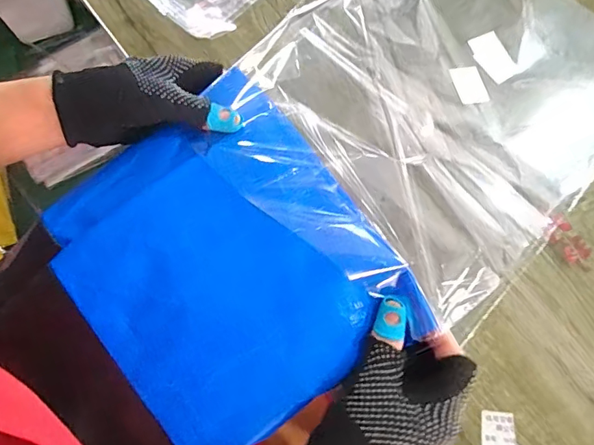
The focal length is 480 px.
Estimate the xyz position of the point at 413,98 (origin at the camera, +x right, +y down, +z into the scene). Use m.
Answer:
(0.101, -0.108, 0.423)

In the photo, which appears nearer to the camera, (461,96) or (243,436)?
(243,436)

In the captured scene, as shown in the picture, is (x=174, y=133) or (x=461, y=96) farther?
(x=461, y=96)

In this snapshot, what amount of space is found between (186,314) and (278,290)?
6.4cm

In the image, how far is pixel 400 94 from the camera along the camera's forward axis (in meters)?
0.417

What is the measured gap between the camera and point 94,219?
335 mm

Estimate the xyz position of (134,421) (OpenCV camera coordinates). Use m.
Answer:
(-0.115, 0.139, 0.336)

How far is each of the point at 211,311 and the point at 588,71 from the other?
433mm

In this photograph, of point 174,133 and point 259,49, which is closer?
point 174,133

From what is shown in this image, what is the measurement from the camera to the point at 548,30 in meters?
0.493

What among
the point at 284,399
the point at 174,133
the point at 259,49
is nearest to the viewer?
the point at 284,399

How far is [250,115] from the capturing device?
1.153 feet

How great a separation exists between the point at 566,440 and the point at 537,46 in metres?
0.361

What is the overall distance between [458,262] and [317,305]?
0.356ft

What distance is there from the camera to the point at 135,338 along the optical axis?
32.4cm

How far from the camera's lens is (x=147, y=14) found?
481mm

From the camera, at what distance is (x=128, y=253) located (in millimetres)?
326

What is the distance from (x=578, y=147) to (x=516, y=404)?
24.2cm

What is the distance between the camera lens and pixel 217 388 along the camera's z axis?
0.316 m

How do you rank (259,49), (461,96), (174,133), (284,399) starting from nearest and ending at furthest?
(284,399), (174,133), (259,49), (461,96)

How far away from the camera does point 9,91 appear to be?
0.318m

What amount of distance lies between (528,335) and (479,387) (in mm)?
62

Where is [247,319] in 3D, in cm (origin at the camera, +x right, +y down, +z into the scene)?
(-3.3, 6.4, 31.8)
